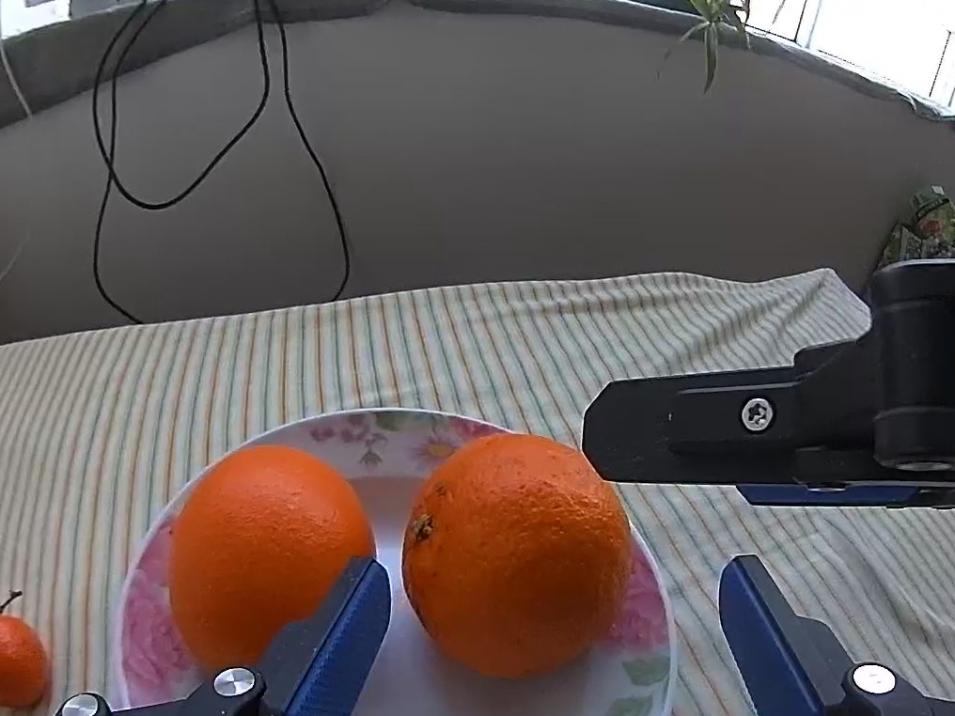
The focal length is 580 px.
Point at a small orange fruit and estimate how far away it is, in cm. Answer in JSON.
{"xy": [519, 537], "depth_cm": 14.4}
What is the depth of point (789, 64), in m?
0.499
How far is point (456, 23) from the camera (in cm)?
39.2
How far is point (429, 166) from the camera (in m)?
0.473
